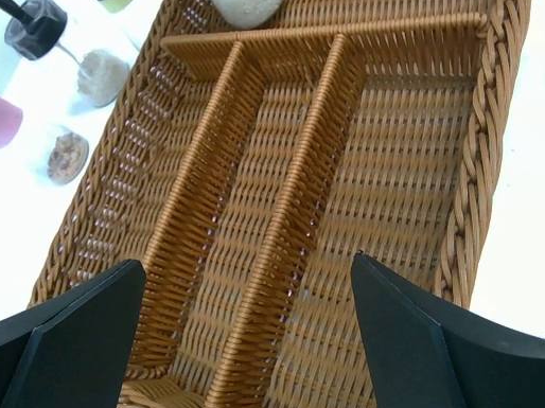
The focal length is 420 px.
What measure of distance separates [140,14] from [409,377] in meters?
0.401

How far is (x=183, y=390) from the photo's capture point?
279 mm

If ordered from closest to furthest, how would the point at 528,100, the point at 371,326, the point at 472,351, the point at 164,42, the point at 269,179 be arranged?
the point at 472,351 → the point at 371,326 → the point at 528,100 → the point at 269,179 → the point at 164,42

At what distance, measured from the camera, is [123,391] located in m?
0.243

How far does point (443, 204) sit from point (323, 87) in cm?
10.2

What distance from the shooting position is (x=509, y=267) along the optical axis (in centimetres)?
23.3

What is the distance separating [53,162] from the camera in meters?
0.433

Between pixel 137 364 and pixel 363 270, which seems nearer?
pixel 363 270

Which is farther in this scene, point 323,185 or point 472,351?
point 323,185

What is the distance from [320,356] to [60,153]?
0.345 meters

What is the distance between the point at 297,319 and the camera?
266mm

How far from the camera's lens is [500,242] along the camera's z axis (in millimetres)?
240

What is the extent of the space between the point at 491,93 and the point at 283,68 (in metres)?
0.165

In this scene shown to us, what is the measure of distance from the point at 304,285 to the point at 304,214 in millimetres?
47

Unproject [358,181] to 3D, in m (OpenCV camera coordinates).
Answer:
(0.058, -0.015, 0.283)

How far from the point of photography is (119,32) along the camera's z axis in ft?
1.705

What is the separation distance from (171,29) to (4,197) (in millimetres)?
311

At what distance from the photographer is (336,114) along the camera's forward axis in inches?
10.99

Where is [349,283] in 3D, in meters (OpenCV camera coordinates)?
(0.047, 0.049, 0.258)

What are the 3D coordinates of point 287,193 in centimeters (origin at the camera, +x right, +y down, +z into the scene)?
(0.9, -0.6, 24.4)

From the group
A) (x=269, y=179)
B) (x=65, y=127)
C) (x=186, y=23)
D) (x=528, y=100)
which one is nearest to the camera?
(x=528, y=100)

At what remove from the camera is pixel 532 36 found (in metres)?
0.276
